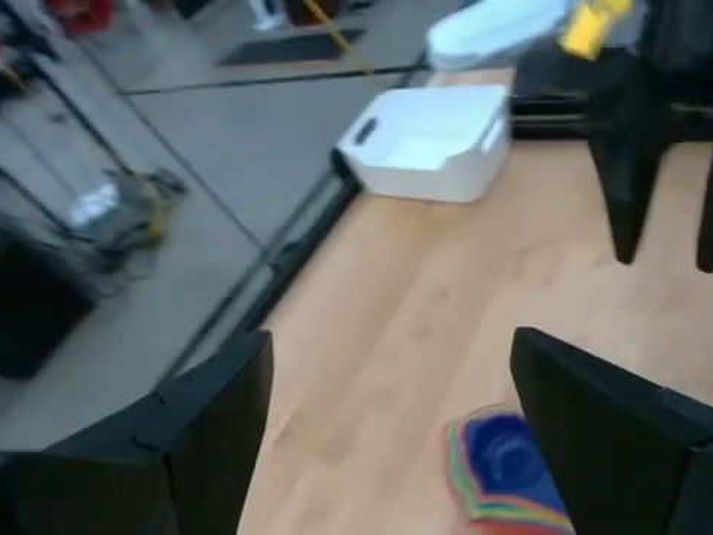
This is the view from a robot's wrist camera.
Tell me how wide the basket is. Answer in inches.
Answer: 8.7 inches
The basket is how far from the camera in inches?
Answer: 26.6 inches
